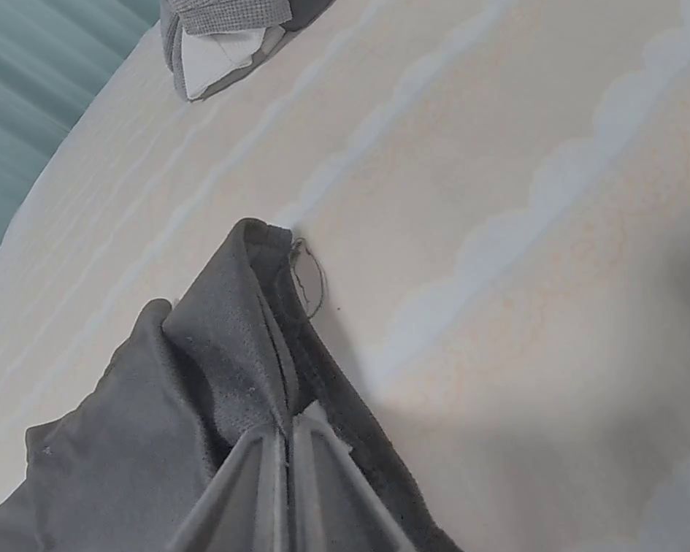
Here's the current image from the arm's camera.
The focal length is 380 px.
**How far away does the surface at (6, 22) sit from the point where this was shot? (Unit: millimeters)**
Close to 851 mm.

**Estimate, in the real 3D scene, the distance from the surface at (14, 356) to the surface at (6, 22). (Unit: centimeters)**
Just about 142.4 cm.

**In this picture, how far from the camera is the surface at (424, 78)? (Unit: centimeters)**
Depth: 14.5 cm.

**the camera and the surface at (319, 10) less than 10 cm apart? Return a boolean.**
false

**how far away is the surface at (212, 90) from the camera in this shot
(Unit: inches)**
Maybe 10.6 in.

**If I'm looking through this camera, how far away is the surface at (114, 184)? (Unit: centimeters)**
It's roughly 34.4 cm from the lens.

